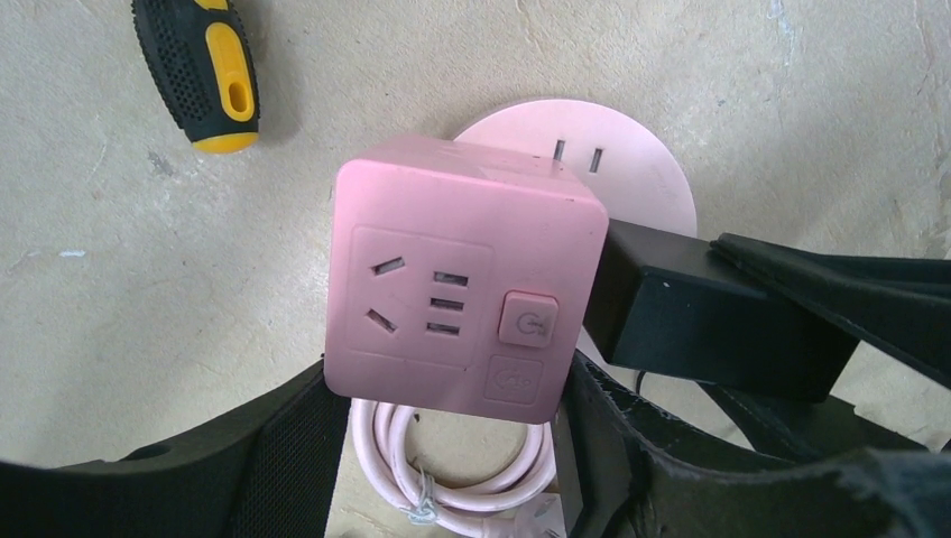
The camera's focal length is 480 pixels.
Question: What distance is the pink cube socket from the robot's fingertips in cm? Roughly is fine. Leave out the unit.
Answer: 5

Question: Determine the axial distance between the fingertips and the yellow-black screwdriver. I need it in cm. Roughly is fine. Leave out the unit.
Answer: 6

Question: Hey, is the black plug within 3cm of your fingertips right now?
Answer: nope

